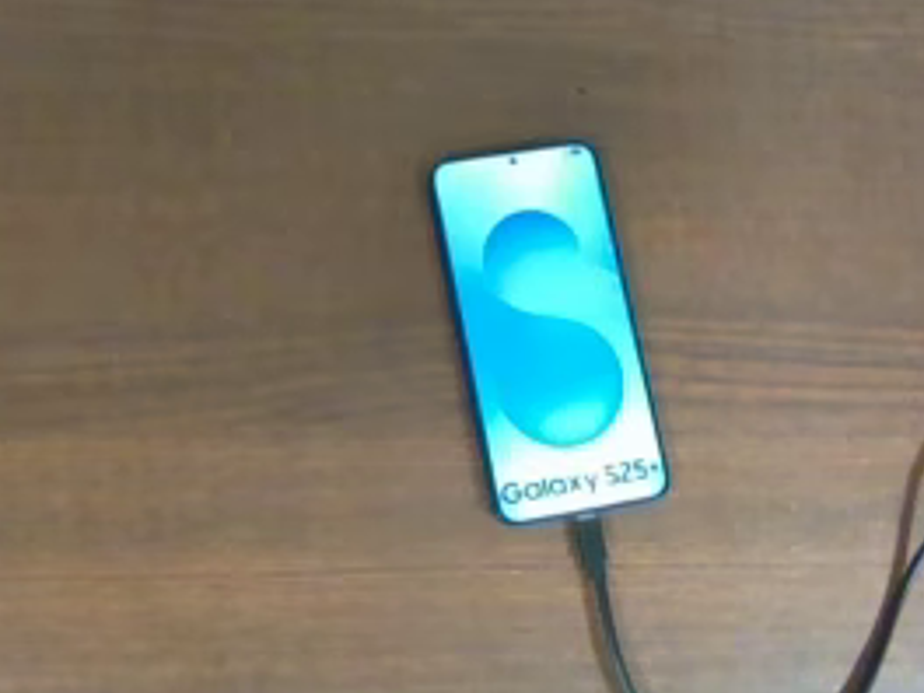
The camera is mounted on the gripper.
How long is the phone in reality? Answer: I'd guess 158 millimetres.
How much jaw opening does the phone require? Answer: 75 millimetres
Please report the distance between the lens and the phone. Answer: It's about 490 millimetres away.
